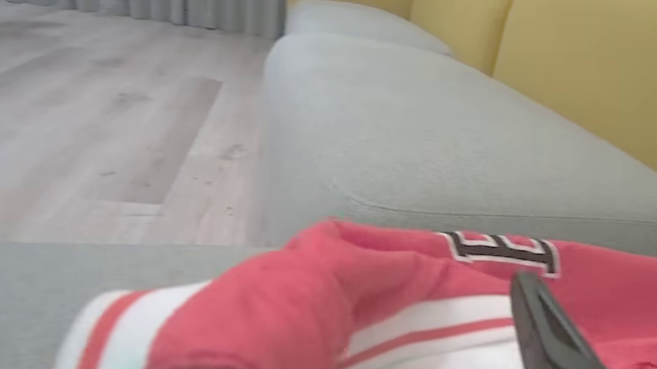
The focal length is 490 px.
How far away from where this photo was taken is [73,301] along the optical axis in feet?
0.824

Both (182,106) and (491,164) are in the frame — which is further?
(182,106)

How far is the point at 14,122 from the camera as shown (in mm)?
1520

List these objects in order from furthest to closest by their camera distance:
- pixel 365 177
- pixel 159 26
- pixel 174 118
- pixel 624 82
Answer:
pixel 159 26 > pixel 174 118 > pixel 624 82 > pixel 365 177

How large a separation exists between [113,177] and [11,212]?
0.774ft

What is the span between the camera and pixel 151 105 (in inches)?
71.13

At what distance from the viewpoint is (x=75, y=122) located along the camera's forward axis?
5.196 feet

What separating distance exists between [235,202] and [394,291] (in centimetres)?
109.8

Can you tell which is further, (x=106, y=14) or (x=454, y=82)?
(x=106, y=14)

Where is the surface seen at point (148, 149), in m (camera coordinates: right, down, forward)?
(-0.480, -0.088, 1.455)

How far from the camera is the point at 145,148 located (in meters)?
1.451

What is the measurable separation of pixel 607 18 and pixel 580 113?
0.195 meters

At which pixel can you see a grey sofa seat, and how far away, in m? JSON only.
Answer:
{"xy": [449, 145], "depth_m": 0.615}

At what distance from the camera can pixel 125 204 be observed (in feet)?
3.805

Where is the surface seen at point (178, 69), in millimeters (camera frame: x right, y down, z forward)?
(-637, -491, 2343)

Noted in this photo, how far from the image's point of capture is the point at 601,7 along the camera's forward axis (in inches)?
40.01

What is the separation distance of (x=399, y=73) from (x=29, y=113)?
45.92 inches

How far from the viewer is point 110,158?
1.373 m
